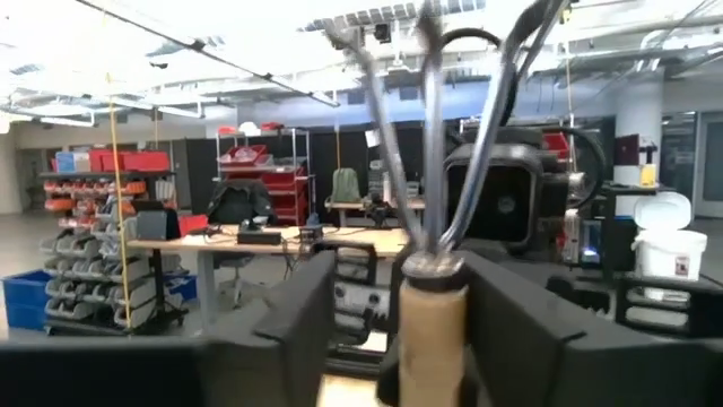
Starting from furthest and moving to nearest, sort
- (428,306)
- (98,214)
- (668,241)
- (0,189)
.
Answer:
1. (0,189)
2. (668,241)
3. (98,214)
4. (428,306)

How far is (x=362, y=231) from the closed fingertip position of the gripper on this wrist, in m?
2.513

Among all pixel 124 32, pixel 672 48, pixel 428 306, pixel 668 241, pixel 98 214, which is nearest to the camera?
pixel 428 306

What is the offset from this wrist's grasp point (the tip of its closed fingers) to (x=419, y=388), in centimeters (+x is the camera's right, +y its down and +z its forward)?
(0.4, 2.7, -1.7)

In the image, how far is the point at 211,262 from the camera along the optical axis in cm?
290.1

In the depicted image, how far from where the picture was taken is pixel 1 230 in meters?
4.910

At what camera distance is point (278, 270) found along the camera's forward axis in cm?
389.8

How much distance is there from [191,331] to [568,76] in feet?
16.622

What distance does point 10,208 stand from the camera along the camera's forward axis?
488.3 cm

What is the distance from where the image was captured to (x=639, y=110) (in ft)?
14.678

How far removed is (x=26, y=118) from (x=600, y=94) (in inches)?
300.41

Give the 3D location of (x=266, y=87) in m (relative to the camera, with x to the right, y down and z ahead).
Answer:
(-1.440, -1.740, 5.337)

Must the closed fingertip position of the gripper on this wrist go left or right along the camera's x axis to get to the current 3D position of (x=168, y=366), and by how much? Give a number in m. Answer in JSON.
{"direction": "left", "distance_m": 0.029}

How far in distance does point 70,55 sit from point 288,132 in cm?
254.3

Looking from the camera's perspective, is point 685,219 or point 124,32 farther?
point 124,32

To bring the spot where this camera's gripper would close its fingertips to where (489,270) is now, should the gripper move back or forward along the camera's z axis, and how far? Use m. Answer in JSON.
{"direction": "back", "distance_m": 0.020}

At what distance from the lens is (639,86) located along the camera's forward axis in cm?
449.3

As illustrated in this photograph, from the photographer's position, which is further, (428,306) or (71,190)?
(71,190)

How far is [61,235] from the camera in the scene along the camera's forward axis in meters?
2.729

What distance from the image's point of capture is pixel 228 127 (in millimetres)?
5287

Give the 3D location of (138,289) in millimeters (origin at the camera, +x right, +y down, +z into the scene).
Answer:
(-1597, 588, 2563)

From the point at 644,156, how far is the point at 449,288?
13.624 ft

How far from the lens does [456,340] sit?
0.089 m

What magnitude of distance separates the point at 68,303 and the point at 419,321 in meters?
3.492

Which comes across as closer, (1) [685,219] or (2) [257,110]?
(1) [685,219]

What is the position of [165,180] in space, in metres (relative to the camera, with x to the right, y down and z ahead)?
(-1.516, -0.201, 2.771)

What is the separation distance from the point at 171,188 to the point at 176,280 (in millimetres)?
860
